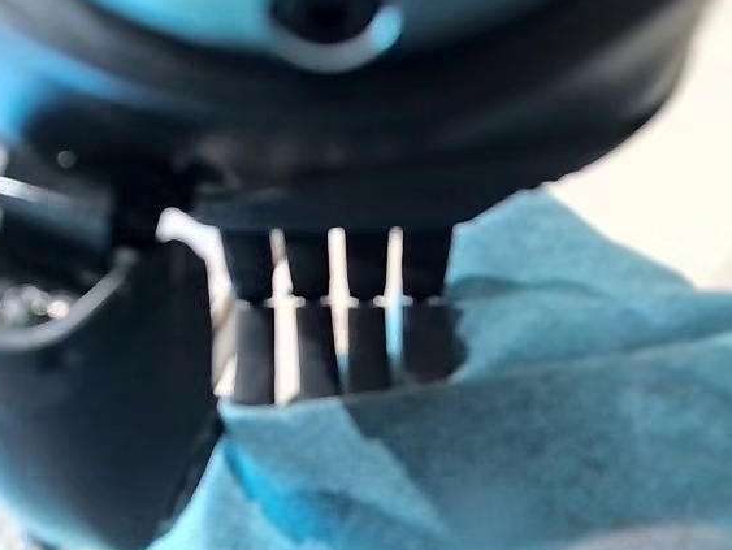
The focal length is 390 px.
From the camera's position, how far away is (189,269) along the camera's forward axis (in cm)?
8.0

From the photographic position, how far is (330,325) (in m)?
0.136

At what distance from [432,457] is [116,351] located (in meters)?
0.117

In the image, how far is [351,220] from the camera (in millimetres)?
83

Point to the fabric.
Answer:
[554, 406]

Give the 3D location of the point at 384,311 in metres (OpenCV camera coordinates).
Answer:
(0.006, 0.013, 0.139)

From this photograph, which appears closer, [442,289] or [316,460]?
[316,460]

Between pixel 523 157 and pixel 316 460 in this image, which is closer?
pixel 523 157

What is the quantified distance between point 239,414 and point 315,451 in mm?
24

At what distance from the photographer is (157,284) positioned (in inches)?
2.88

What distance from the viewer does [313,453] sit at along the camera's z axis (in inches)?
4.18

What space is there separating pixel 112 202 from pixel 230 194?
19mm

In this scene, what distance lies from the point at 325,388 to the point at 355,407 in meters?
0.016

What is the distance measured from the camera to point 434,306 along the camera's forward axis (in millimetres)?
137

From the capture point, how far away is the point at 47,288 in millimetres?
67

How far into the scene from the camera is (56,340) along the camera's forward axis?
0.059 meters

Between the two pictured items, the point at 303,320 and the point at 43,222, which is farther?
the point at 303,320

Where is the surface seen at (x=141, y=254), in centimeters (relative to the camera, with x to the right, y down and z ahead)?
(-4.0, -0.4, 7.0)
